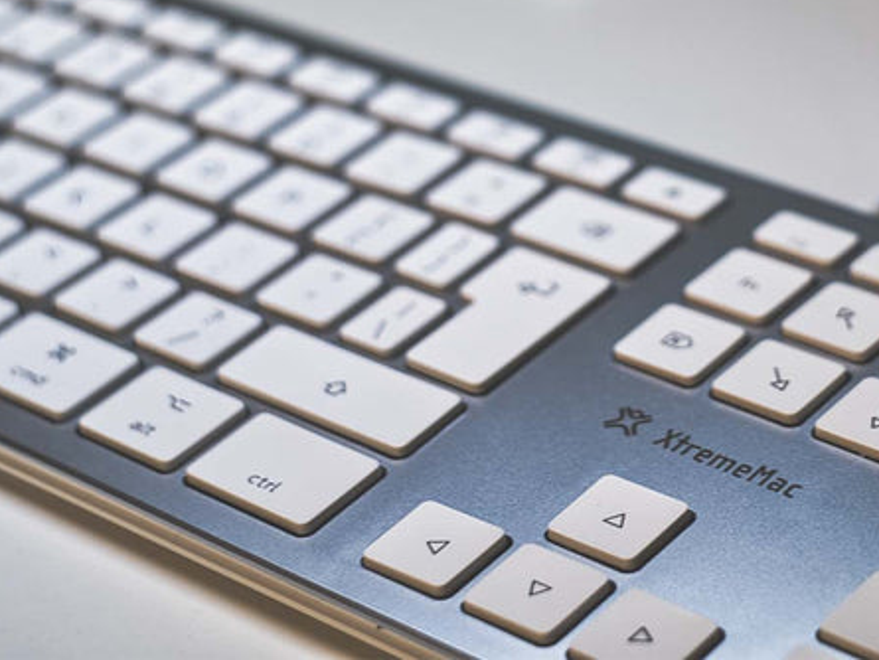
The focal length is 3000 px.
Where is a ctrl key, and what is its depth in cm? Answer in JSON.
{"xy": [283, 473], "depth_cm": 43.3}
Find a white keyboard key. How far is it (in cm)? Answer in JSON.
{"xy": [340, 390], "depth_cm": 45.0}
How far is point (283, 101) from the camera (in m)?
0.532
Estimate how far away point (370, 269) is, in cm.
48.2
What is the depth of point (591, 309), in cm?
47.0
